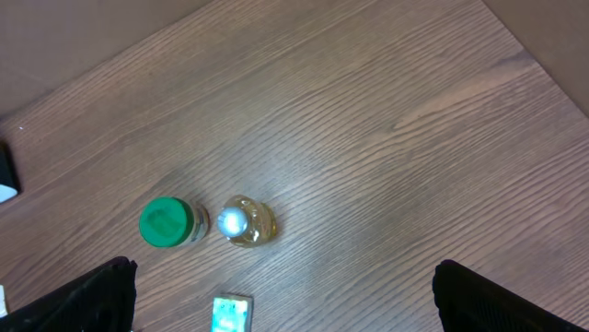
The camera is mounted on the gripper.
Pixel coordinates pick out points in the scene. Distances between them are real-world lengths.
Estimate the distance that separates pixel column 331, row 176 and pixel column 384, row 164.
About 83 mm.
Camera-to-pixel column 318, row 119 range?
About 487 mm.
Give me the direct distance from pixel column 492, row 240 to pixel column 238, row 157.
About 401 mm.
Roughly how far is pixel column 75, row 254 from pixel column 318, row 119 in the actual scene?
About 448 mm.
